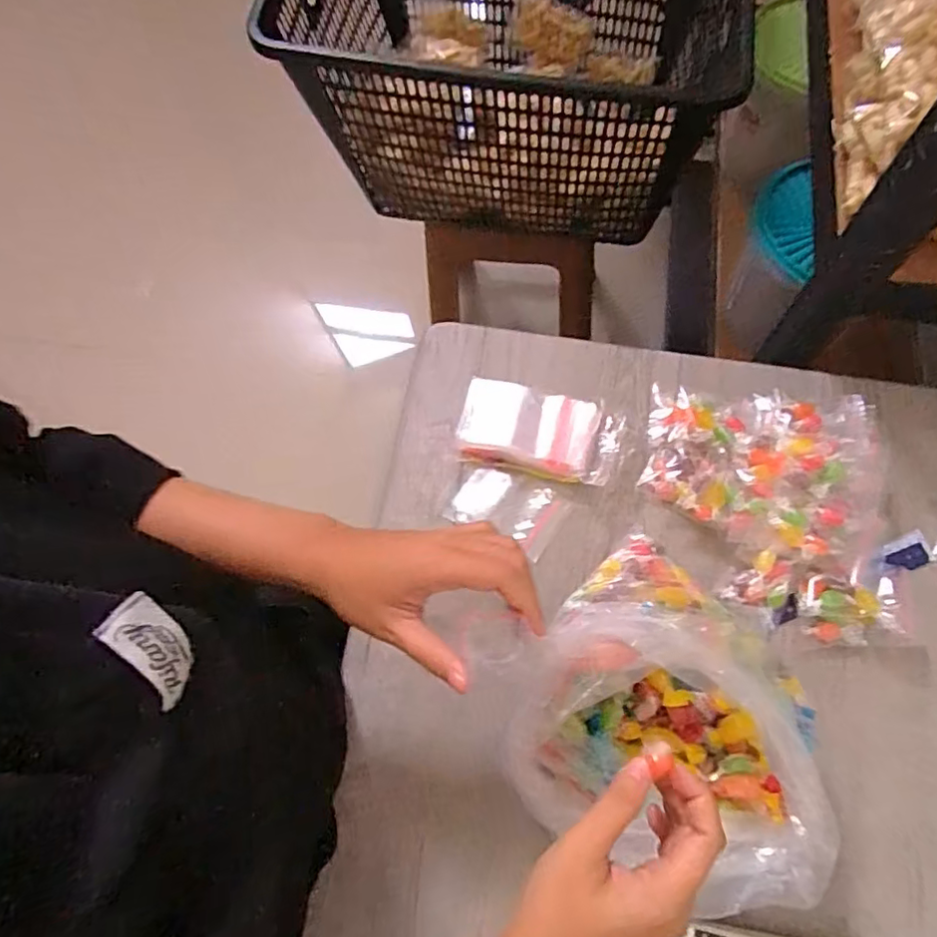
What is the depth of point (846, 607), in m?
0.457
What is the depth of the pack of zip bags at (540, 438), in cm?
51.6
